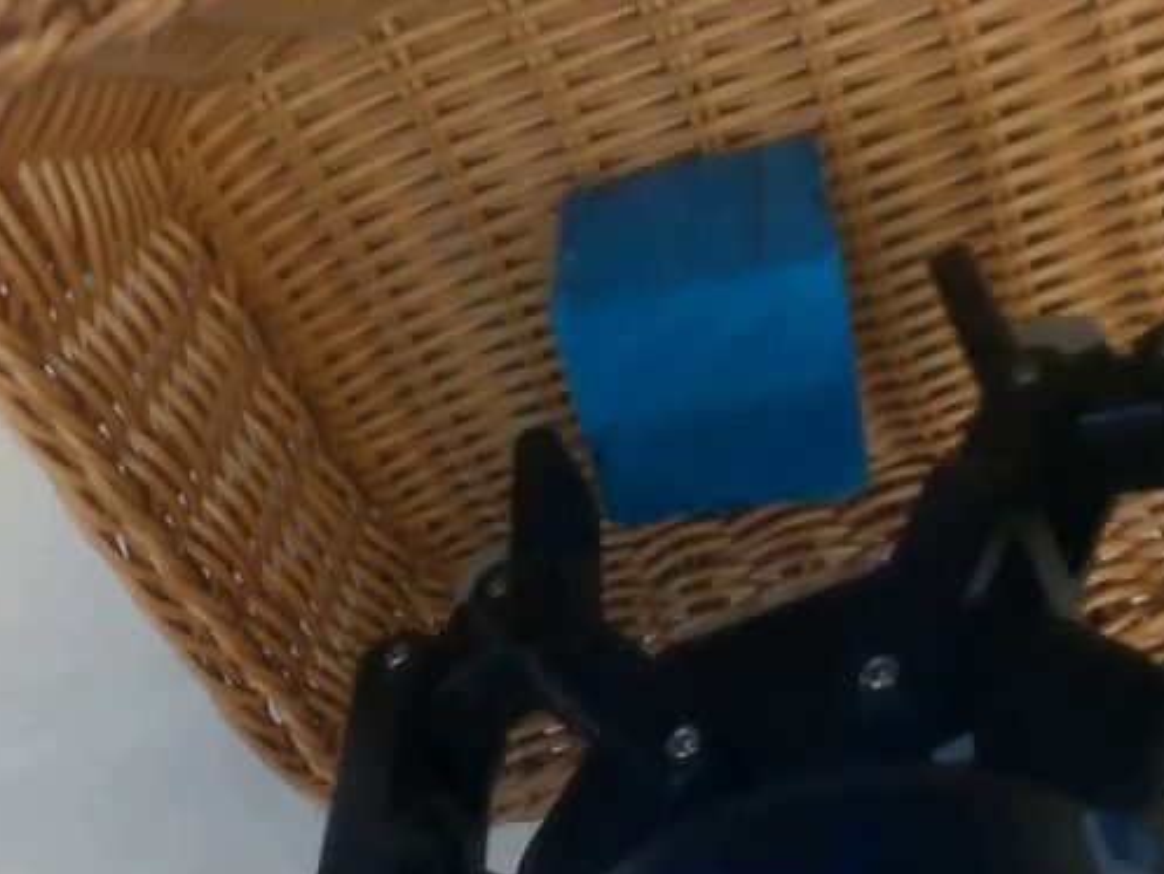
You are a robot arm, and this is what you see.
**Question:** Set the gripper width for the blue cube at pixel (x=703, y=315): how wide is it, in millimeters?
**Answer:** 48 millimeters

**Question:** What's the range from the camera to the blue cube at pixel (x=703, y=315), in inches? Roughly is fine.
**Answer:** 9 inches

